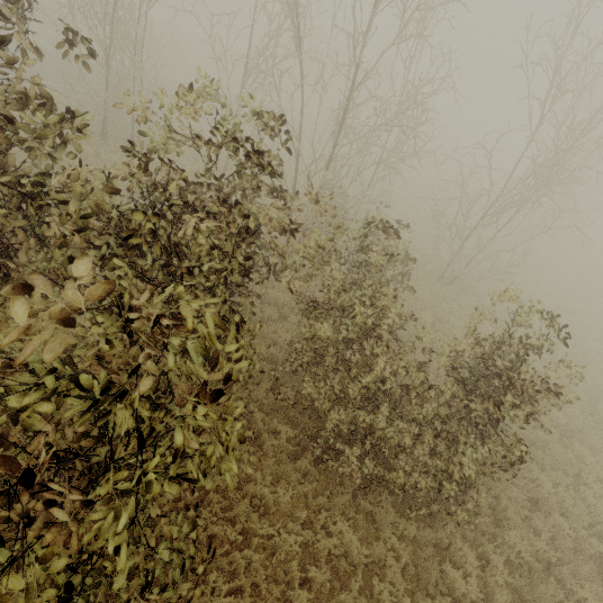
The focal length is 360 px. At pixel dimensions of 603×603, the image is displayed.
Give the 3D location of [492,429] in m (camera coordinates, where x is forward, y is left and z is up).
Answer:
(6.75, -3.63, -2.43)

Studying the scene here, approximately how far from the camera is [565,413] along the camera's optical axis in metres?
12.4

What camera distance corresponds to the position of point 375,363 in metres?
6.62

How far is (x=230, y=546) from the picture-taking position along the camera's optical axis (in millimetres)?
6422

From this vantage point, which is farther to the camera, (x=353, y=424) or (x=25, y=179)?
(x=353, y=424)

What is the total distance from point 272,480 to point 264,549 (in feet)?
3.96

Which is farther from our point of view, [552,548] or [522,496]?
[522,496]

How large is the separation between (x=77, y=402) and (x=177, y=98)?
3821 mm

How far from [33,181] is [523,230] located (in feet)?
57.6

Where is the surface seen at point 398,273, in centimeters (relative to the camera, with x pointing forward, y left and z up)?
(962, -263, 73)

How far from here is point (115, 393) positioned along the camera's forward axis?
1587 millimetres

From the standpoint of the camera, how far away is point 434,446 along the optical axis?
7.12 metres

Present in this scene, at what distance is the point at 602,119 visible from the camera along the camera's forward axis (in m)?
12.8

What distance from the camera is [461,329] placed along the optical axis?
14476mm

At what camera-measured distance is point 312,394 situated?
25.3 ft

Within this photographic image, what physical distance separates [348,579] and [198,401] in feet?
21.5

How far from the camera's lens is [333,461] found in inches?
307

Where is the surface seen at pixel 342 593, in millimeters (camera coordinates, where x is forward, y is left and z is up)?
(6418, -744, -5225)

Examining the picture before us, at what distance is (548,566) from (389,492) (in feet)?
13.0

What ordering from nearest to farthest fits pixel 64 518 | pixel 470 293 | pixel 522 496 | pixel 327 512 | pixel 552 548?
pixel 64 518, pixel 327 512, pixel 552 548, pixel 522 496, pixel 470 293

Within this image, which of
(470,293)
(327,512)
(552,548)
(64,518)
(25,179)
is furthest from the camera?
(470,293)

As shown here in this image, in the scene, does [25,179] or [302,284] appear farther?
[302,284]

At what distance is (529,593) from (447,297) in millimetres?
10738
